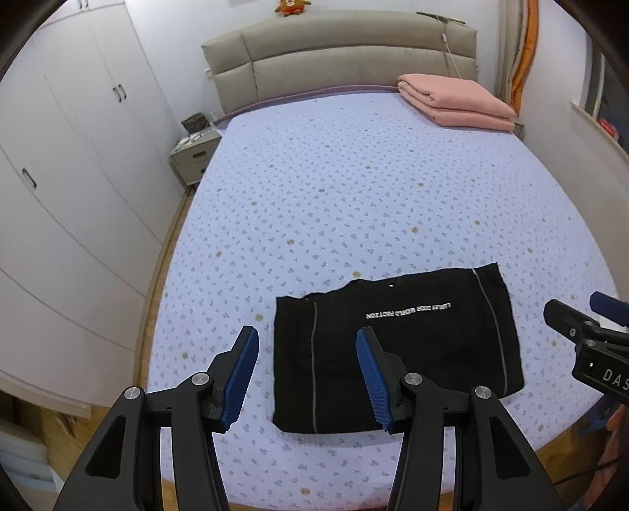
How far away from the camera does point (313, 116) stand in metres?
0.996

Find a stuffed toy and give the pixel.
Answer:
(291, 5)

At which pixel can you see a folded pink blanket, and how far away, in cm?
(456, 100), 74.2 cm

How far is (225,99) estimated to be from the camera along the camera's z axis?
1138mm

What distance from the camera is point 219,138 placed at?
1258mm

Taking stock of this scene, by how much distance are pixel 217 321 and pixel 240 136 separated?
0.900 meters

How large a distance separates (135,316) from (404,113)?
168.1 centimetres

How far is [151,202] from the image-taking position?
3.948 ft

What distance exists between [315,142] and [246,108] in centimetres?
69.1

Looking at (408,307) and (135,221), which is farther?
(135,221)

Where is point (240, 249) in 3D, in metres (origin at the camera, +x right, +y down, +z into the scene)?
(-0.178, -0.045, 0.604)

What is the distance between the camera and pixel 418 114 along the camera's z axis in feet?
2.990

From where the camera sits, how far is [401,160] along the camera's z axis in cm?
71.5

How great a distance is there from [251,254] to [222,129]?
3.498ft

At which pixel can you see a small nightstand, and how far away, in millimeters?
(195, 155), 1341 millimeters

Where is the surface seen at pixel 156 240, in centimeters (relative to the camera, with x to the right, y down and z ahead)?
(-92.4, -16.3, 125.1)

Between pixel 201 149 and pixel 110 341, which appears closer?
pixel 110 341

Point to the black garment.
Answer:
(397, 349)

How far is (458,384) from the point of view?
1.002 ft

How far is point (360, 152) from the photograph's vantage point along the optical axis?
2.529 feet

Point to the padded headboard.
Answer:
[337, 51]
